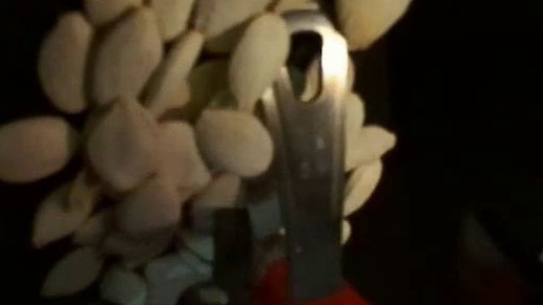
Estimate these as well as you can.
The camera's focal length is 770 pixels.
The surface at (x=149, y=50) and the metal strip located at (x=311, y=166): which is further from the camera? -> Looks like the metal strip located at (x=311, y=166).
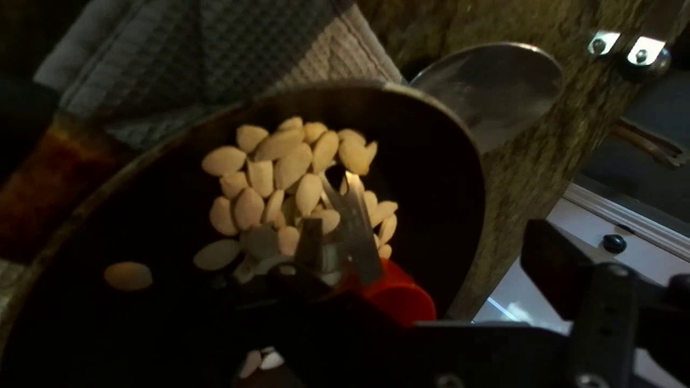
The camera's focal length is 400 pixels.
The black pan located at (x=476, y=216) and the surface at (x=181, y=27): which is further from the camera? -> Looks like the black pan located at (x=476, y=216).
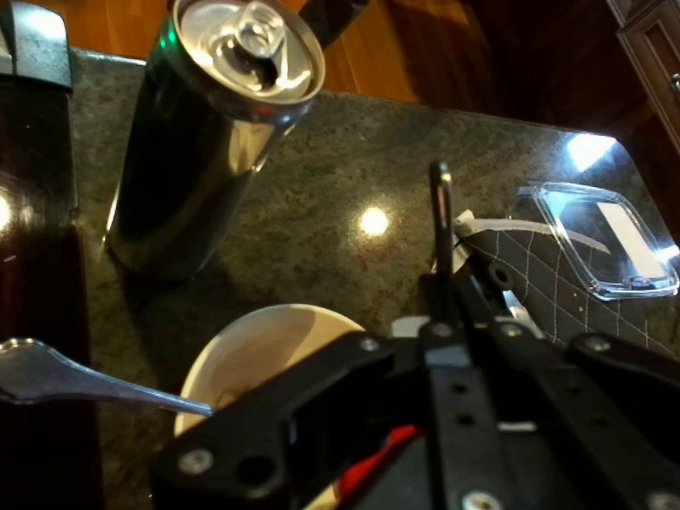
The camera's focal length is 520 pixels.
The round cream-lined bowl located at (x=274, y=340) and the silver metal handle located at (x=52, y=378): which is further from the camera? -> Looks like the round cream-lined bowl.
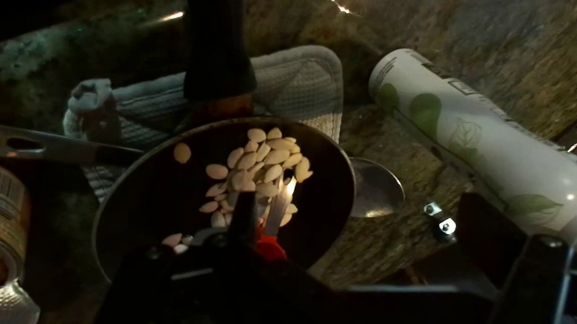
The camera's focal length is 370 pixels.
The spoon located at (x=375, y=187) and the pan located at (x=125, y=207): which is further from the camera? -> Looks like the spoon.
